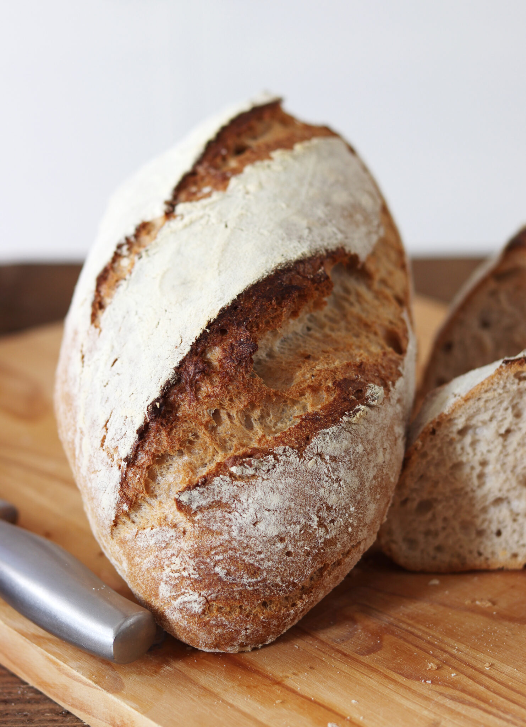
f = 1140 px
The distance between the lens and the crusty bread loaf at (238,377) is four hundred thirty-nine millimetres.
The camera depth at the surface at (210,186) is four hundred ninety-eight millimetres.
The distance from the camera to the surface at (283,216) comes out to four hundred seventy-eight millimetres.
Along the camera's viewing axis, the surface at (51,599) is four hundred thirty-nine millimetres out.
